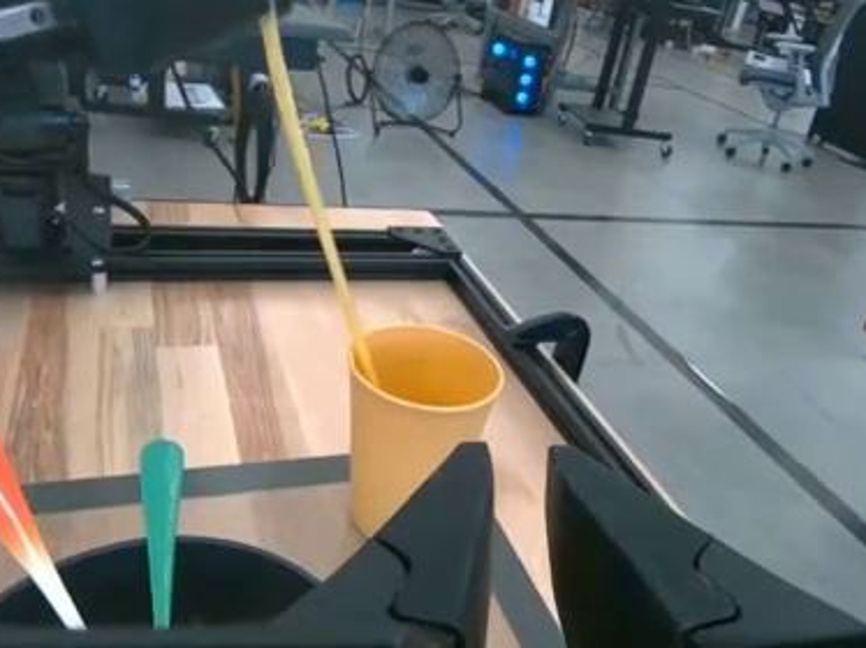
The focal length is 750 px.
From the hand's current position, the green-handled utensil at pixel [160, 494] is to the left.
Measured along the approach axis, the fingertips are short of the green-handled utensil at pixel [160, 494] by 16 cm.
